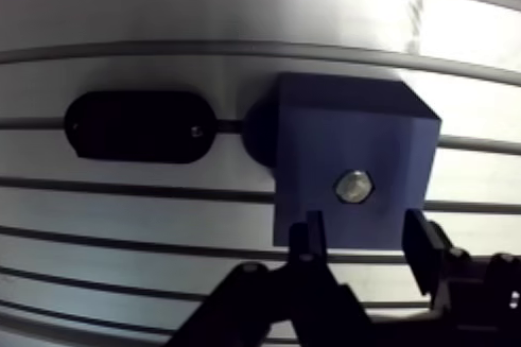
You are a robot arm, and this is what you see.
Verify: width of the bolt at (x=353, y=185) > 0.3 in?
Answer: yes
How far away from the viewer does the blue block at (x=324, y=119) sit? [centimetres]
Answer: 17.6 cm
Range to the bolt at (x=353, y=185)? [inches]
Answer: 7.5 in
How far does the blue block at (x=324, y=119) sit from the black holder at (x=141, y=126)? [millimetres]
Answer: 123 mm
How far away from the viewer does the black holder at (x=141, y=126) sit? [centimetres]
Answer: 23.7 cm
